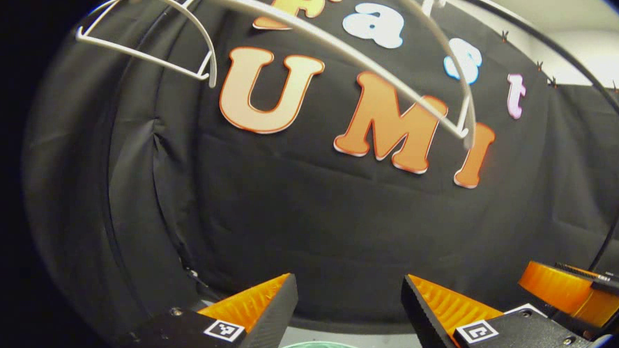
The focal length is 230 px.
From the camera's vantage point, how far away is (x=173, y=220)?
75.0 cm

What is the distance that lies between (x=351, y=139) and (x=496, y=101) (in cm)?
65.3

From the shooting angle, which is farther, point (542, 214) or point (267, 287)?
point (542, 214)

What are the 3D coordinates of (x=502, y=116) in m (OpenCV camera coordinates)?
(0.772, -0.282, 0.626)

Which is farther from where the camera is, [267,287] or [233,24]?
[233,24]

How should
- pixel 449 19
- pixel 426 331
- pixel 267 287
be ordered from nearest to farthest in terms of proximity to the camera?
pixel 426 331, pixel 267 287, pixel 449 19

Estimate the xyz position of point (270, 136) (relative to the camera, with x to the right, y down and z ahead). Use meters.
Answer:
(-0.126, -0.134, 0.697)

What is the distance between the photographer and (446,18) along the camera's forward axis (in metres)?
0.596

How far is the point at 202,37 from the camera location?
1.982 ft

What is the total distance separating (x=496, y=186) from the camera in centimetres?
67.6

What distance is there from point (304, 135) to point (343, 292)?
72.1 cm

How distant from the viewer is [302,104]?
67.2 cm

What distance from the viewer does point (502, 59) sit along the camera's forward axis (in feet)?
1.876

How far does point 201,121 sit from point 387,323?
132.5 centimetres

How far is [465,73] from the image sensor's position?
2.080 feet

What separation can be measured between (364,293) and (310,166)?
25.34 inches

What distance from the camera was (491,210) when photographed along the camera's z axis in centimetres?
69.3

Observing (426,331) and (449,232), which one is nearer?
(426,331)

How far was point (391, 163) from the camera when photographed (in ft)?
2.270

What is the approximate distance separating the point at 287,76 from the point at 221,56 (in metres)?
0.270

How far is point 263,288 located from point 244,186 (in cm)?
63.5

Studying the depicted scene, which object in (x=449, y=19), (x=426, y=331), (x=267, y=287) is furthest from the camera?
(x=449, y=19)

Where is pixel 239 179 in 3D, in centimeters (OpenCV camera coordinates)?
(-24.1, 2.2, 73.6)
